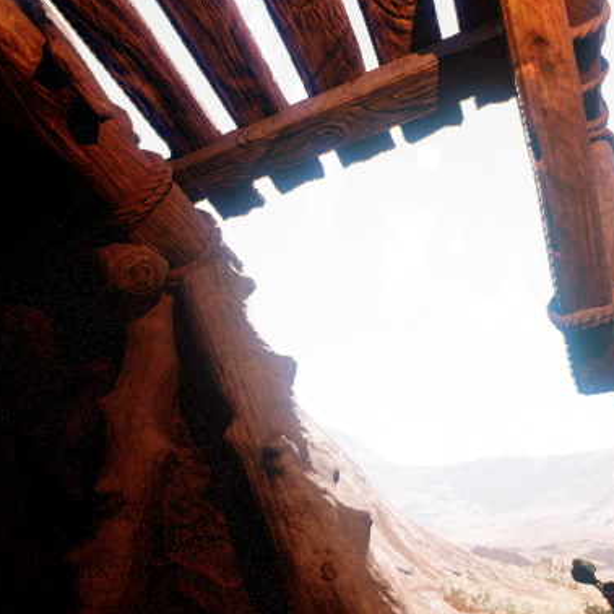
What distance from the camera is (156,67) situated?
2837 mm

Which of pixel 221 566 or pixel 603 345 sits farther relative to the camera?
pixel 221 566

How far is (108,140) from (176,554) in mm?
2157

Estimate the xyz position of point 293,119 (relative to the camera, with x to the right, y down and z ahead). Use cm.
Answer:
(-8, -101, 297)

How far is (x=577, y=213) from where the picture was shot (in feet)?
6.90

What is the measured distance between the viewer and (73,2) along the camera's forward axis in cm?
259

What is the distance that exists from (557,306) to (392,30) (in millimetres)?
1573

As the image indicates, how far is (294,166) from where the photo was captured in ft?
11.0

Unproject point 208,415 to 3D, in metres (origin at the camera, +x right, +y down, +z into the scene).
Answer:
(-0.61, 0.67, 3.13)

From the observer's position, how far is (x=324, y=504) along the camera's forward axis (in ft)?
6.96

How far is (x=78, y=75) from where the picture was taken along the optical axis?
2.40m

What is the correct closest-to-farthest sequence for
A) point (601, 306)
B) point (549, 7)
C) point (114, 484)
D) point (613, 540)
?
point (549, 7) < point (601, 306) < point (114, 484) < point (613, 540)

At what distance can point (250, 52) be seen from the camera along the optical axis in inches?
110

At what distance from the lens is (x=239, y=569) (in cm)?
239

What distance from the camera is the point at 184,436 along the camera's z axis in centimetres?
300

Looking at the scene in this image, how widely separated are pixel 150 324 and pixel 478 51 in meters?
2.34

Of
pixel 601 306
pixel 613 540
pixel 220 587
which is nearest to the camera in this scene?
pixel 601 306

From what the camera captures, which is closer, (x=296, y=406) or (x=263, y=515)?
(x=263, y=515)

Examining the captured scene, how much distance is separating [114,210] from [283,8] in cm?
132

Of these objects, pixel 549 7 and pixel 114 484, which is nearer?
pixel 549 7

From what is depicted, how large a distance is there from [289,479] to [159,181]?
5.89 ft

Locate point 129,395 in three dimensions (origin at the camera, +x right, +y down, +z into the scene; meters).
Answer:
(-1.04, 0.53, 2.97)

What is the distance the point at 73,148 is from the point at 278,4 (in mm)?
1204
